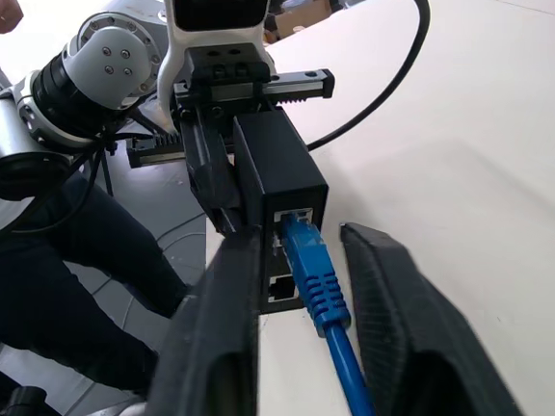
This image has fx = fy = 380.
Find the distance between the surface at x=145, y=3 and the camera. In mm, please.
Depth: 240 millimetres.
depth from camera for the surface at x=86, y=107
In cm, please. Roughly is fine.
Approximately 26 centimetres.
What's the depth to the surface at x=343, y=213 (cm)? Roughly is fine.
About 29 centimetres.
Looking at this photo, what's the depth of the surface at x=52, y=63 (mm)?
It's about 251 millimetres away.
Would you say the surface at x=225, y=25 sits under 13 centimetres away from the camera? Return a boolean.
False
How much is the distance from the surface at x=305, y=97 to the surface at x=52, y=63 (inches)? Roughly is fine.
Straight line: 7 inches.
